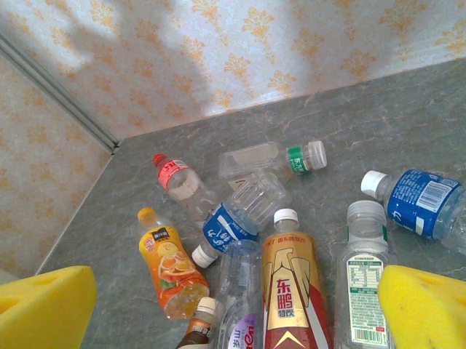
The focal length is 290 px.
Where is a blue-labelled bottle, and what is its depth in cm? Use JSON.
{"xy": [424, 203], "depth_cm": 27.4}
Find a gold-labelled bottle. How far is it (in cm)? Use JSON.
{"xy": [295, 309], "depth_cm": 26.2}
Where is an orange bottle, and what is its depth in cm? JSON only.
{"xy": [180, 285], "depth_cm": 34.8}
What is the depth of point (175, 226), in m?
0.50
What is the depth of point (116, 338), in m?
0.41
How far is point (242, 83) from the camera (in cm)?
59.7
